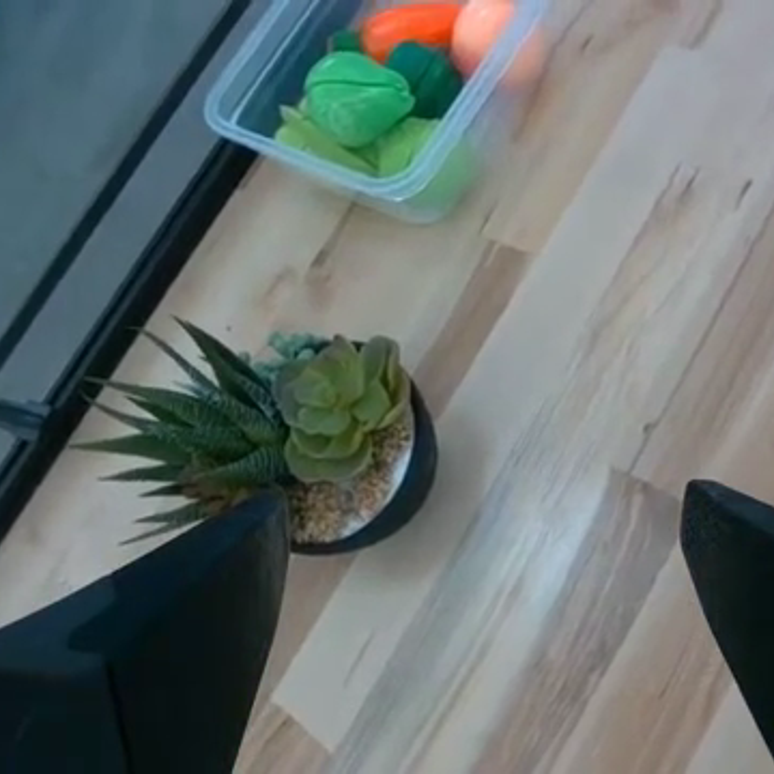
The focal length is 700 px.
Still short of the potted plant @ (304,422) after the jaws advance 0.36 m straight ahead?
nope
How big is the sideways gap from the hand to the potted plant @ (304,422), and which way?
left 0.060 m
